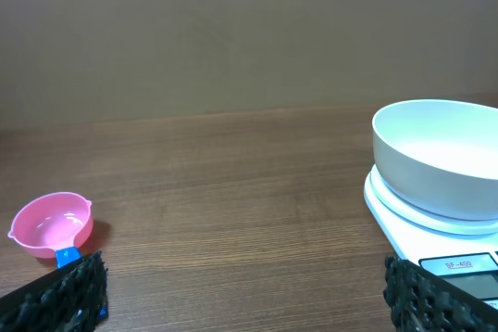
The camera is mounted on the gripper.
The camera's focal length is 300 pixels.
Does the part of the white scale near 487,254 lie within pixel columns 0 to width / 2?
no
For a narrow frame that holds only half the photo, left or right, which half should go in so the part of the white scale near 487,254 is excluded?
left
